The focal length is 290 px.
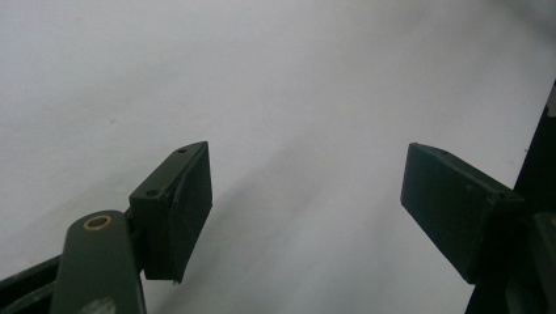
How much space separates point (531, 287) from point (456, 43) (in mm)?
224

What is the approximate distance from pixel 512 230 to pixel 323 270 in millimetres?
81

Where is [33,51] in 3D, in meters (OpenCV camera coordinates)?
(-0.120, -0.052, 0.139)

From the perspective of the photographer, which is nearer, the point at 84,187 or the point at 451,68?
the point at 84,187

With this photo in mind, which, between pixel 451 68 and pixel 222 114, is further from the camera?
pixel 451 68

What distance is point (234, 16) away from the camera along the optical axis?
181 mm

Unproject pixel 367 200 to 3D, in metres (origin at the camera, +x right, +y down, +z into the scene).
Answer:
(0.048, 0.023, 0.152)

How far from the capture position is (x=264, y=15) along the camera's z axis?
0.616 ft

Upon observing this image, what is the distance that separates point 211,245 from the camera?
0.407 feet

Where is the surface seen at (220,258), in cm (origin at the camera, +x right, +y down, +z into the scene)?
(-2.5, 4.4, 12.3)

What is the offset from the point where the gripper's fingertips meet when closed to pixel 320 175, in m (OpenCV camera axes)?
(0.012, 0.008, 0.039)

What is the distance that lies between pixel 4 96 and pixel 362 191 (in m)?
0.177

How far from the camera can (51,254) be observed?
10.9 centimetres

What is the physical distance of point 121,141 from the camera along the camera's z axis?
13.2 cm

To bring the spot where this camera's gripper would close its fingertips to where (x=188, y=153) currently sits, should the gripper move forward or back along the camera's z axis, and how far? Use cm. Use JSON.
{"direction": "back", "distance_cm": 2.4}

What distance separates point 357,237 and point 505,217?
0.081 m

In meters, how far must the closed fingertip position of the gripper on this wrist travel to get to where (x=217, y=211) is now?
0.048

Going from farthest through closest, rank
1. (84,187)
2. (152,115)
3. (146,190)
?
(152,115)
(84,187)
(146,190)

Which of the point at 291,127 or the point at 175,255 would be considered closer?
the point at 175,255

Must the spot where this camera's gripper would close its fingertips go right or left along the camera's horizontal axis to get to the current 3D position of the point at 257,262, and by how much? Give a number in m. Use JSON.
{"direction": "left", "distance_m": 0.019}

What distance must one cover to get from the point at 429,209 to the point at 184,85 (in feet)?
0.422

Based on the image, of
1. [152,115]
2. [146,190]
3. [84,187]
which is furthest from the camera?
[152,115]

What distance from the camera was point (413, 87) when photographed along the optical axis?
0.641 feet

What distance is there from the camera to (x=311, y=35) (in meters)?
0.191

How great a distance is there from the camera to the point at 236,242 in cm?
12.7

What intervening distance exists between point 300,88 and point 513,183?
151 millimetres

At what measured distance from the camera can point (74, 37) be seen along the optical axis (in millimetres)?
148
